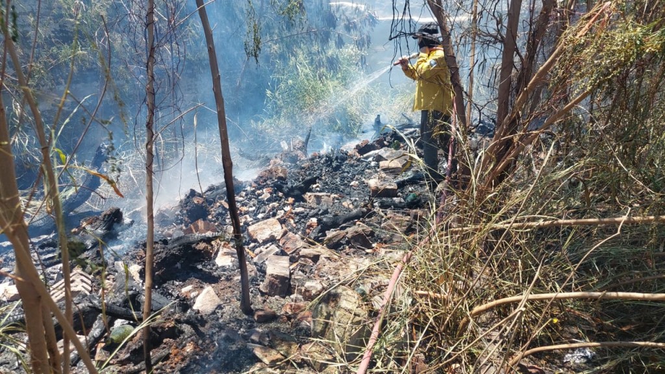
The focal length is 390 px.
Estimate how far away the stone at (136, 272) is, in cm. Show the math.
Edges: (136, 264), (136, 282)
Actual size ≈ 19.0 cm
Apparent size = 282 - 264 = 18 px
Distance from the camera = focal length × actual size / apparent size = 390 × 19.0 / 18 = 411.7 cm
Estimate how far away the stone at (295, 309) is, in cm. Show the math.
Edges: (282, 308), (306, 308)
Actual size ≈ 20.2 cm
Apparent size = 306 - 282 = 24 px
Distance from the camera = focal length × actual size / apparent size = 390 × 20.2 / 24 = 328.2 cm
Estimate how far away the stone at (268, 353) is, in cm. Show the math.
Edges: (247, 343), (280, 362)
Actual size ≈ 26.2 cm
Apparent size = √((280 - 247)² + (362 - 343)²) = 38 px
Distance from the camera = focal length × actual size / apparent size = 390 × 26.2 / 38 = 268.9 cm
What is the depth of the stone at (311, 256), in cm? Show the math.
Edges: (298, 251), (320, 256)
Actual size ≈ 23.6 cm
Apparent size = √((320 - 298)² + (256 - 251)²) = 23 px
Distance from the camera = focal length × actual size / apparent size = 390 × 23.6 / 23 = 400.2 cm
